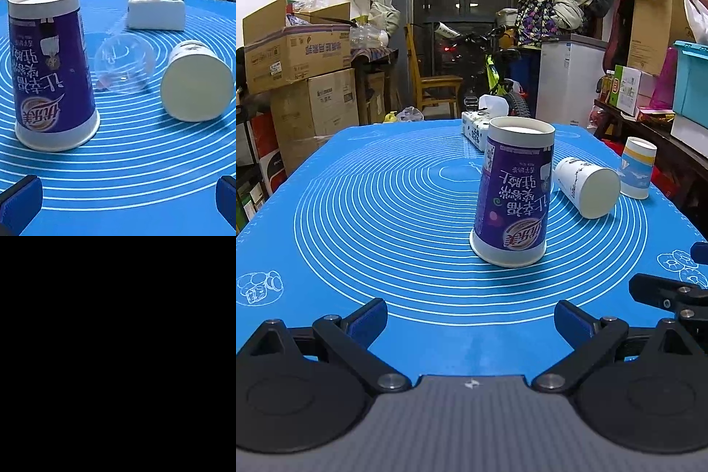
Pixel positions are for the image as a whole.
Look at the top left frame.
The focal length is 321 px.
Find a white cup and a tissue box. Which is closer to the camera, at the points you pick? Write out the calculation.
White cup: pixel (197, 84), depth ≈ 28.2 cm
Tissue box: pixel (156, 7), depth ≈ 47.8 cm
Compare the depths: 28.2 < 47.8
Answer: white cup
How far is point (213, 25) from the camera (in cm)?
53.4
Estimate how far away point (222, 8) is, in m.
0.617
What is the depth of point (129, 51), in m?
0.434
